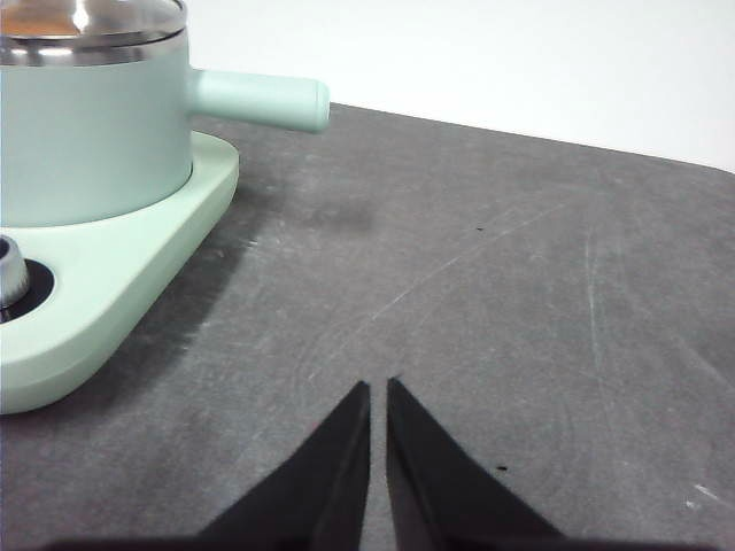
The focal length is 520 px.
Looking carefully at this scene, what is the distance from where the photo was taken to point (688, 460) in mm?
273

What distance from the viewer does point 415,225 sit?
446 millimetres

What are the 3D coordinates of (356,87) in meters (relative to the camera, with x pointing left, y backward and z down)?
(0.027, -0.695, -0.249)

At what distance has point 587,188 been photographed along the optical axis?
22.67 inches

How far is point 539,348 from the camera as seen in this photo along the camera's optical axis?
33.2 cm

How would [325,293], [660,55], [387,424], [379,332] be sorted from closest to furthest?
1. [387,424]
2. [379,332]
3. [325,293]
4. [660,55]

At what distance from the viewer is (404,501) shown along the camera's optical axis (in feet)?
0.318

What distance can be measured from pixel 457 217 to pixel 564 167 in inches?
9.00

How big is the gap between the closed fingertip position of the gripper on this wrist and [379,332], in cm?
19.9

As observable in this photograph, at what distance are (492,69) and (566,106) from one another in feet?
0.361

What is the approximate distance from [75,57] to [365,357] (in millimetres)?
206

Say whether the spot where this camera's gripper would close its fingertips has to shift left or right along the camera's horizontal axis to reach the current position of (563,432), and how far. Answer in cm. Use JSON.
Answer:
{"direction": "right", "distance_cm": 9.8}

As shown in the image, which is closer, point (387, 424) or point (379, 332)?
point (387, 424)

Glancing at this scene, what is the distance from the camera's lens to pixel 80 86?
0.237 metres

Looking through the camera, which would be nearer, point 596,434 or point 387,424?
point 387,424

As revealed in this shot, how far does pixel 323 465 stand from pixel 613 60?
2.311 ft

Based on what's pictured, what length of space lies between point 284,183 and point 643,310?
0.316 metres

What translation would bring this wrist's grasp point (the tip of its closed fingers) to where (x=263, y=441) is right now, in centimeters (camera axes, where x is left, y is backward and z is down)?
(5.4, -12.1, 4.9)

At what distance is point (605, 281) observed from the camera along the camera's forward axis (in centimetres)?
41.2

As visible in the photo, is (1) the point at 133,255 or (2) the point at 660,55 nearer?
(1) the point at 133,255

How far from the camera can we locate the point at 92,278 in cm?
23.7

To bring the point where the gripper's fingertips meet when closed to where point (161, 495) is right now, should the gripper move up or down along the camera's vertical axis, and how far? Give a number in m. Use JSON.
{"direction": "down", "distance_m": 0.062}

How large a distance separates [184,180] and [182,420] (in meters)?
0.150

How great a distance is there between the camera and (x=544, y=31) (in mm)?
638

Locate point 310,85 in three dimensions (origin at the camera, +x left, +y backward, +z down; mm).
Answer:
(40, -314, -114)

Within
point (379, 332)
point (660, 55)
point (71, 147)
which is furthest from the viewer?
point (660, 55)

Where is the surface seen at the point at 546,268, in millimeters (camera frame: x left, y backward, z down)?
(-136, -418, -5)
